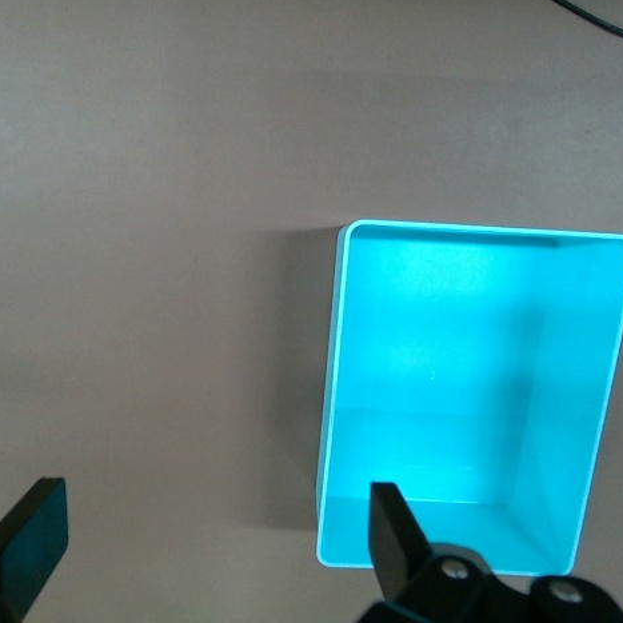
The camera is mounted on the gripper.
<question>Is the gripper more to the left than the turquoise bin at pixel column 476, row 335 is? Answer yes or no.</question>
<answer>yes</answer>
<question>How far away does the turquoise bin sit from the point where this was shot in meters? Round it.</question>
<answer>0.51 metres</answer>
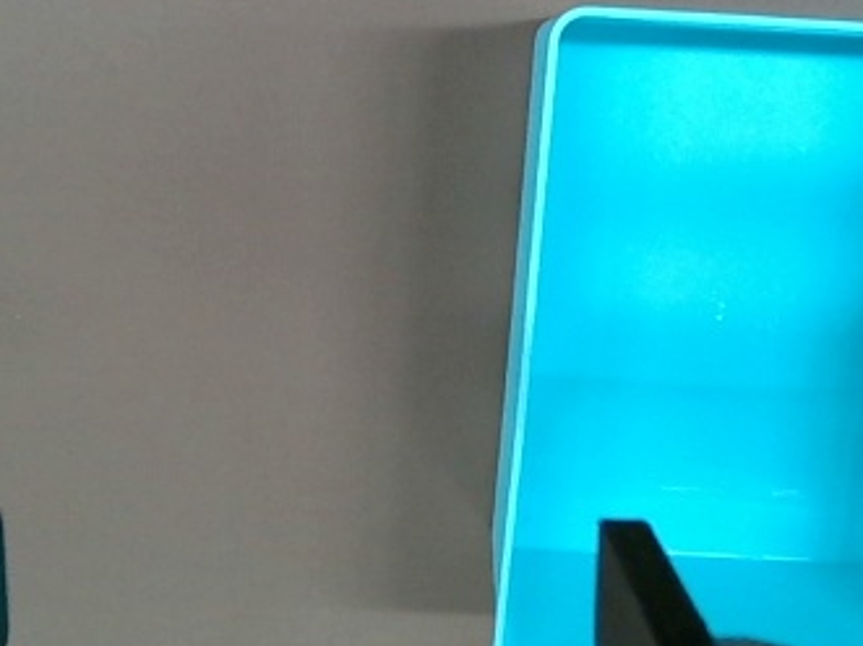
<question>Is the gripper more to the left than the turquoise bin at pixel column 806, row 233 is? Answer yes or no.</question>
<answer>yes</answer>
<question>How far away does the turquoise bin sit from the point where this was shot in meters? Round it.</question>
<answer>0.51 metres</answer>
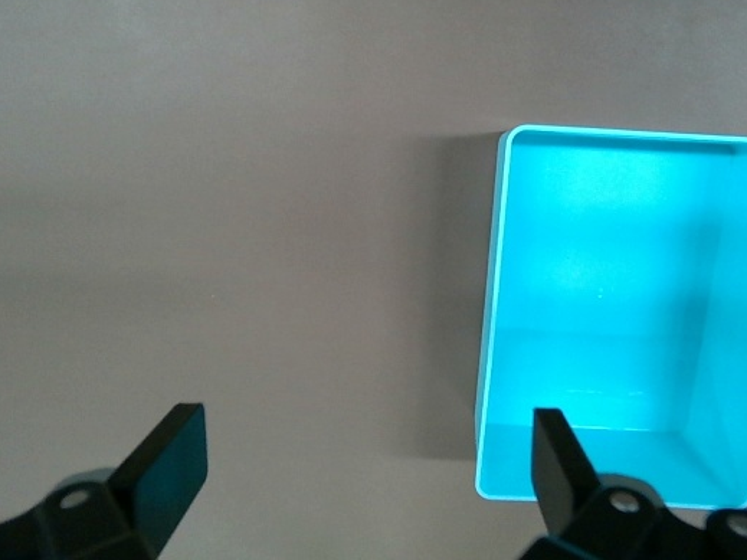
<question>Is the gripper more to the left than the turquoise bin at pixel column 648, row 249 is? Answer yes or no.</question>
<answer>yes</answer>
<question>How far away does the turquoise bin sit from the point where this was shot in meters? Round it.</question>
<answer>0.51 metres</answer>
